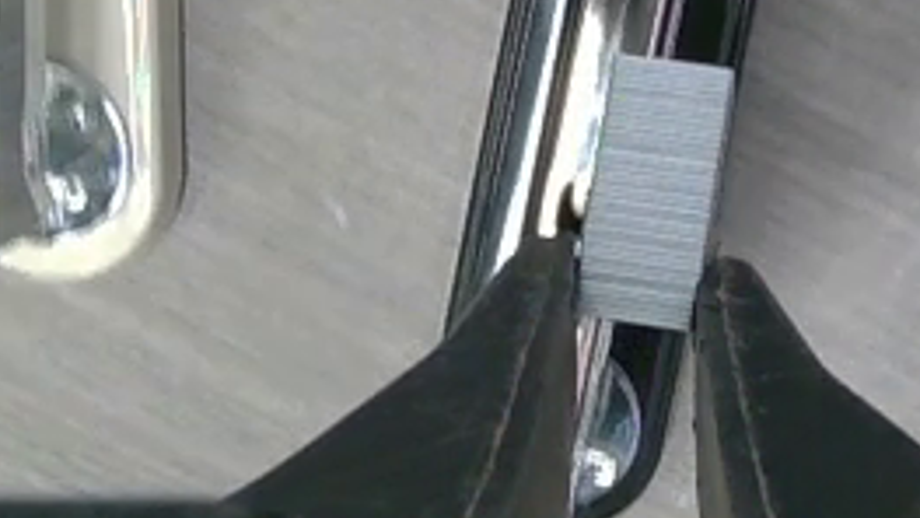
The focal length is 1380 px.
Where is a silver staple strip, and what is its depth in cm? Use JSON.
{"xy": [659, 169], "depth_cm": 13.8}
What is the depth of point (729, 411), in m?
0.097
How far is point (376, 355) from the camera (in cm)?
21.6
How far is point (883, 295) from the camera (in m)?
0.207
